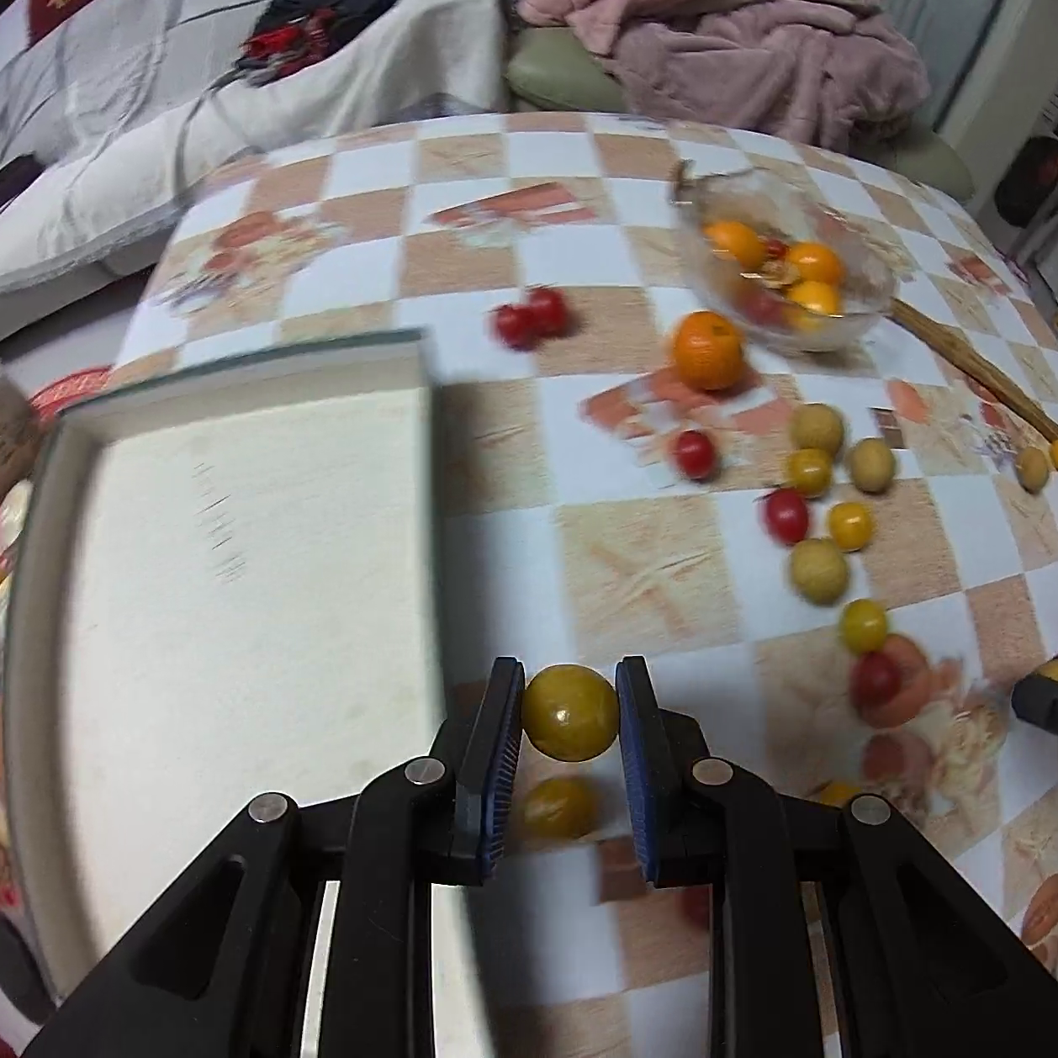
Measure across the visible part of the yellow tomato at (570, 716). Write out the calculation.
Actual span ≈ 2.3 cm
Endpoints: (570, 663), (570, 763)
Span in pixels = 763 - 663 = 100 px
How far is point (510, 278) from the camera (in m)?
0.250
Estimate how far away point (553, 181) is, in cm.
29.1
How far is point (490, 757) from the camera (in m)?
0.081
